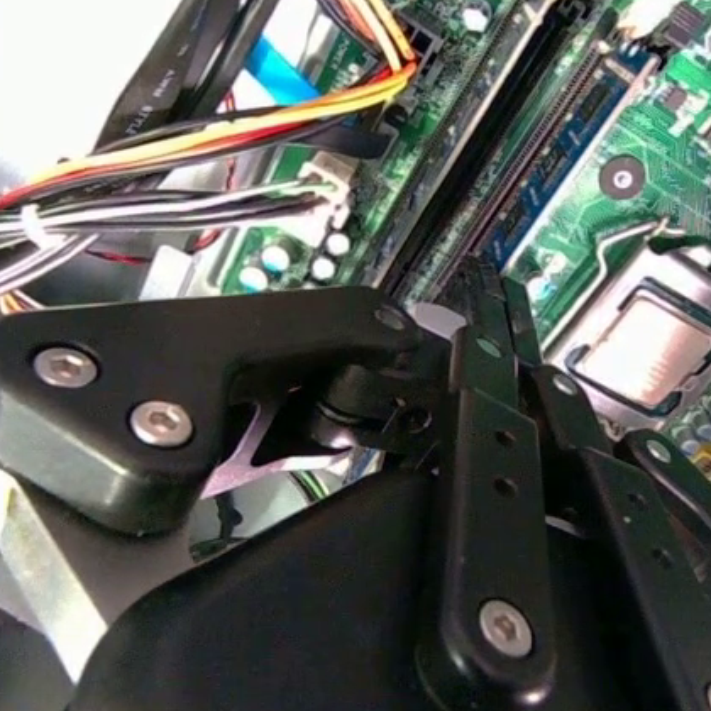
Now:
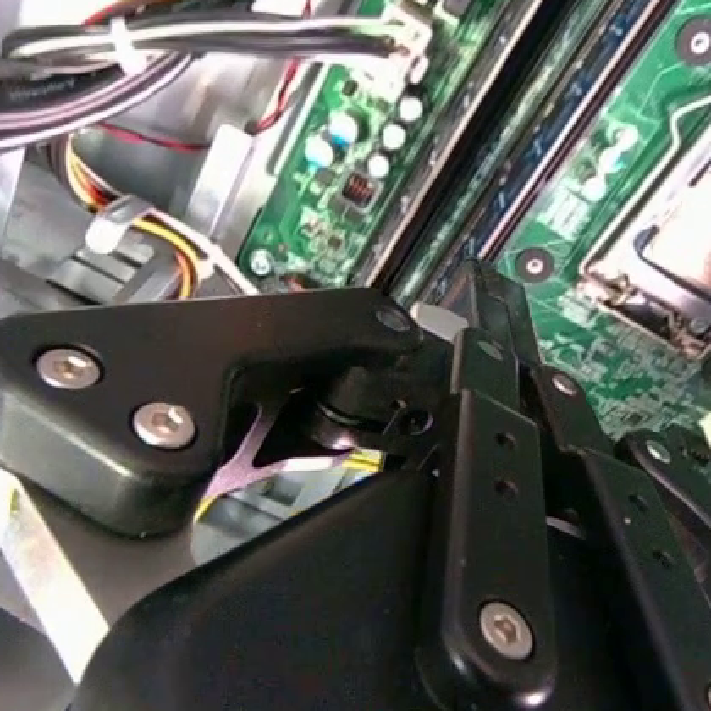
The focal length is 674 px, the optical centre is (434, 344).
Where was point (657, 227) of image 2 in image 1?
[588, 346]
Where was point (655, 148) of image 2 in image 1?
[585, 272]
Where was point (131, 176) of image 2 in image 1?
[77, 285]
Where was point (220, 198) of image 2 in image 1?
hidden
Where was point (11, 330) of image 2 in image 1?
on the gripper
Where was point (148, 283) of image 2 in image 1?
hidden
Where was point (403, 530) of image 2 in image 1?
on the gripper
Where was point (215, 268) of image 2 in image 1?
hidden
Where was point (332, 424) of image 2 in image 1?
on the gripper
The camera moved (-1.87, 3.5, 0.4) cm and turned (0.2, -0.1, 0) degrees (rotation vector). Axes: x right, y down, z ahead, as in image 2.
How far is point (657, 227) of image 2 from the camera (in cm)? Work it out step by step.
Match in image 1: (588, 346)
Lens distortion: small
Corrected for the turn = (588, 346) rotated by (-0.2, 0.1, 0) degrees = (589, 348)
Parallax in y = 348 − 227 = 121 px
Pixels from centre = 348 − 344 = 4 px
Depth = (focal length × move down − pixels from centre × move ahead) ÷ parallax = (674 × 3.5 − 4 × 0.4) ÷ 121 = (2359 − 1.6) ÷ 121 = 2357.4 ÷ 121 = 19.5 cm
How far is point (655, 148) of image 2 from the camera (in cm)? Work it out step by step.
Match in image 1: (585, 272)
Lens distortion: small
Corrected for the turn = (585, 272) rotated by (-0.2, 0.1, 0) degrees = (586, 274)
Parallax in y = 274 − 148 = 126 px
Pixels from centre = 274 − 344 = -70 px
Depth = (focal length × move down − pixels from centre × move ahead) ÷ parallax = (674 × 3.5 − (-70) × 0.4) ÷ 126 = (2359 − (-28)) ÷ 126 = 2387 ÷ 126 = 18.9 cm
